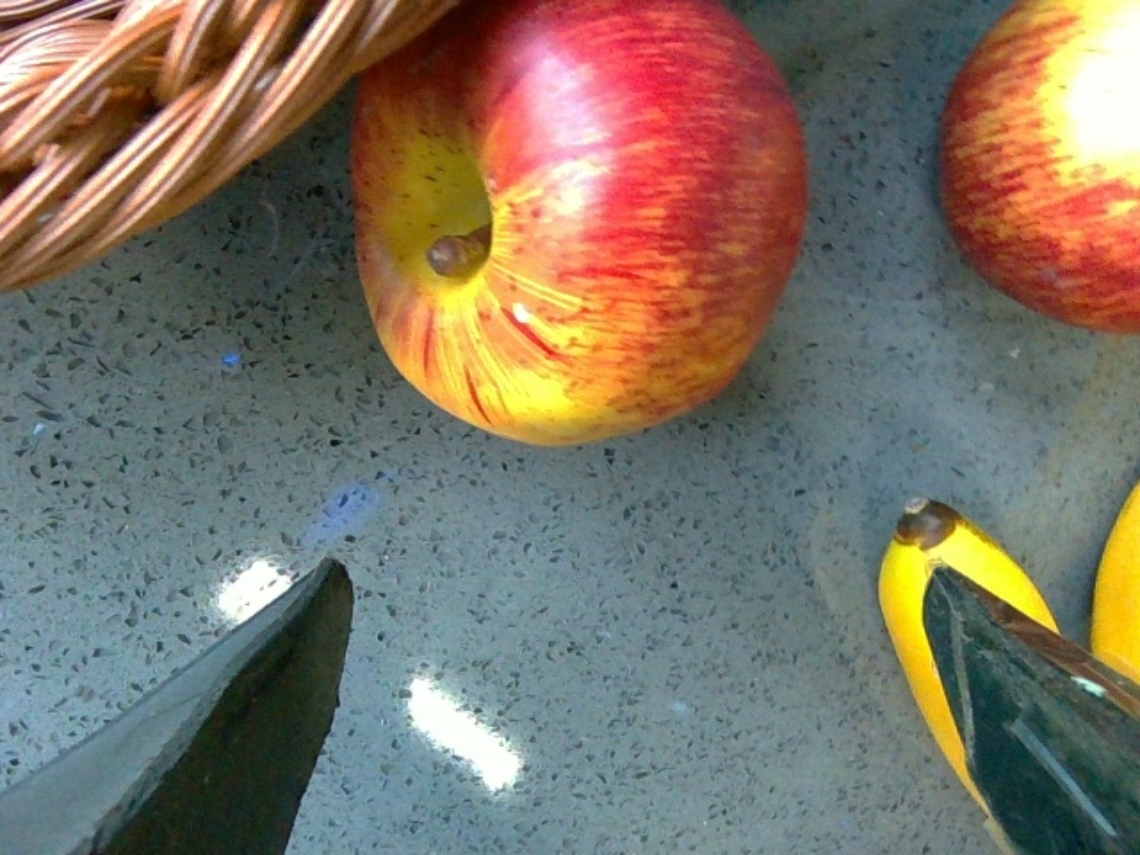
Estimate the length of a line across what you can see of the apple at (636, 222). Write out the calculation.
True size ~ 6.9 cm
Endpoints: (355, 222), (804, 222)
Size in pixels = 804 - 355 = 449 px
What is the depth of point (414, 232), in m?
0.11
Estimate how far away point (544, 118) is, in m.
0.08
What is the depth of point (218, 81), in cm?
7.4
